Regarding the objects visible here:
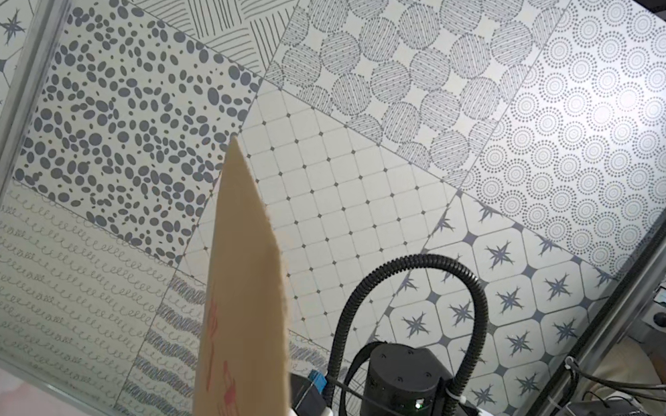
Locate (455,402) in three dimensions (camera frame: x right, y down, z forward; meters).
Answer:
(0.100, 0.155, 0.396)

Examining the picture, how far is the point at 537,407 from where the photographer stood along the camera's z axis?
2.784 ft

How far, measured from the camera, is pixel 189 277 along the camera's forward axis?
765 millimetres

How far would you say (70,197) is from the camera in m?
0.727

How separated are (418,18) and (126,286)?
634 mm

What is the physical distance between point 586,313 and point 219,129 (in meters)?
0.688

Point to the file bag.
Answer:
[242, 311]

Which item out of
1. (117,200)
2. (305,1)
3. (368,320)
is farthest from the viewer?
(368,320)

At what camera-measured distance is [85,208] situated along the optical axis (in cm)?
73.1

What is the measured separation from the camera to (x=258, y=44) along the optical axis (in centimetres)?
69.1

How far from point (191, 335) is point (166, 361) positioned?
72 mm

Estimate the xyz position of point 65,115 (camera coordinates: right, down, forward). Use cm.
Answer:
(-44.4, -14.4, 70.0)

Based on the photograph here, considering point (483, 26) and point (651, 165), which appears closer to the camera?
point (483, 26)

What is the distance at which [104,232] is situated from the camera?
0.742 metres

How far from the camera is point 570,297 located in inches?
32.35

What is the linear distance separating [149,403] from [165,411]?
0.110 feet

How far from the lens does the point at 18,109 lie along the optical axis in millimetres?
676

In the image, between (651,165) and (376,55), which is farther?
(651,165)
